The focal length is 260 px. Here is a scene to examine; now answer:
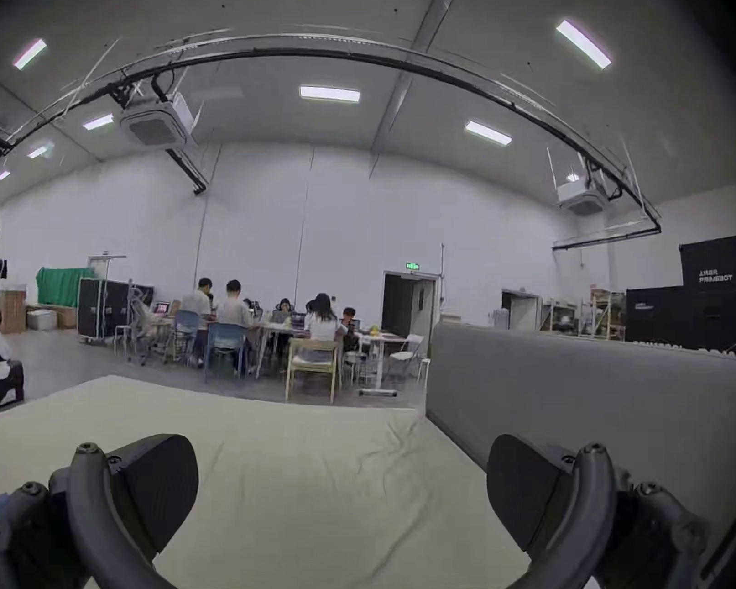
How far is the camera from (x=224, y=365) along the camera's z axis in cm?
343.0

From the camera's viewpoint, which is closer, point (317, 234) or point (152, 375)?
point (152, 375)

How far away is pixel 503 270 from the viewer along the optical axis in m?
7.262

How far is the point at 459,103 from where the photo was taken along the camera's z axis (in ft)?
14.499

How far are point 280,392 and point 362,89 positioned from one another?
18.579ft

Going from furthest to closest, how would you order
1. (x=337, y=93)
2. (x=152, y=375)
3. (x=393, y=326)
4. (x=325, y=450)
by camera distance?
(x=393, y=326) → (x=337, y=93) → (x=152, y=375) → (x=325, y=450)

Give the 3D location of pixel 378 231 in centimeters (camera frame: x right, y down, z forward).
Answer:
(29.0, -159.1, 644.8)

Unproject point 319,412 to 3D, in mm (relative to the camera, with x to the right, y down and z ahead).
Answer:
(-244, 608, 1237)

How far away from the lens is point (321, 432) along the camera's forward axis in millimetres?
994

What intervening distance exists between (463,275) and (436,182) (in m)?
2.723

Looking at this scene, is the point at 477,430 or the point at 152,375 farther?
the point at 152,375

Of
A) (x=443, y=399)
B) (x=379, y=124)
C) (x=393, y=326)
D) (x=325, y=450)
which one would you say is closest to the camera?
(x=325, y=450)

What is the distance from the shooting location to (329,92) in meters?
4.264

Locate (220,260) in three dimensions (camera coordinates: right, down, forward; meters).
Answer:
(-3.524, -0.867, 5.556)

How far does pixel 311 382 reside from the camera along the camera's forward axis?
3.494 meters

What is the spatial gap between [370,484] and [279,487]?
0.903ft

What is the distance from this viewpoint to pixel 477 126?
16.296 feet

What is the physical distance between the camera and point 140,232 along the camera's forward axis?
5.058 m

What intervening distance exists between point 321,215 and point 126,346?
204.87 inches

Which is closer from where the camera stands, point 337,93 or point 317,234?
point 337,93

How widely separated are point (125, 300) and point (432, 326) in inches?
292.34

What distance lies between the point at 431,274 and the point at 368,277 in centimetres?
171.5

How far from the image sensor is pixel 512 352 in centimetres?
74.4
